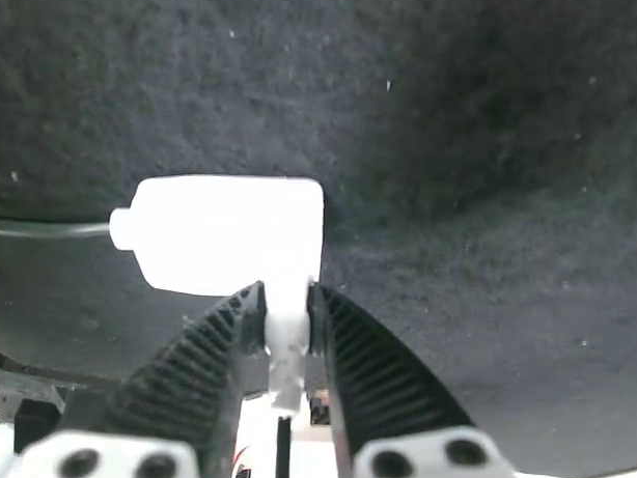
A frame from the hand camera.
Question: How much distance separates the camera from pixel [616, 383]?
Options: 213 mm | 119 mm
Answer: 213 mm

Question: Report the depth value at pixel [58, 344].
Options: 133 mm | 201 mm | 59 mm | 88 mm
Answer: 201 mm

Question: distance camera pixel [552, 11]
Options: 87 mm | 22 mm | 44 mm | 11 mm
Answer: 87 mm

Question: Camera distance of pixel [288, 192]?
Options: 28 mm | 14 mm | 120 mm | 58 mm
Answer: 120 mm

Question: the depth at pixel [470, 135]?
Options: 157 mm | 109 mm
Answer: 109 mm

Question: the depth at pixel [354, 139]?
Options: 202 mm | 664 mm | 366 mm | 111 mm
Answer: 111 mm

